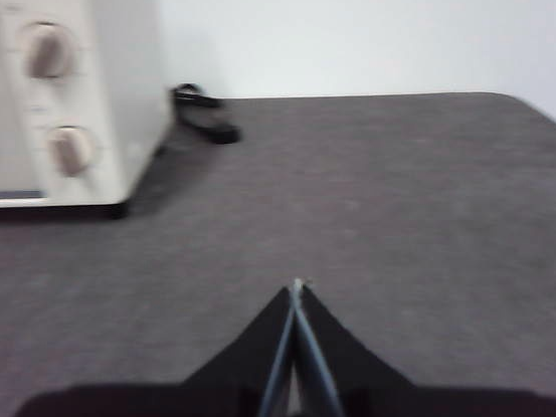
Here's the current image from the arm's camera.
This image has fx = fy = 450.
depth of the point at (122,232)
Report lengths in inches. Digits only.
15.9

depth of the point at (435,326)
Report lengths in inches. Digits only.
11.7

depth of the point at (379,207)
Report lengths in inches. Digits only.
17.0

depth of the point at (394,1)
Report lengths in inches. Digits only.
26.4

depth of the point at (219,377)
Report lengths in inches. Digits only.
3.2

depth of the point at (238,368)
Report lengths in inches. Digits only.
3.3

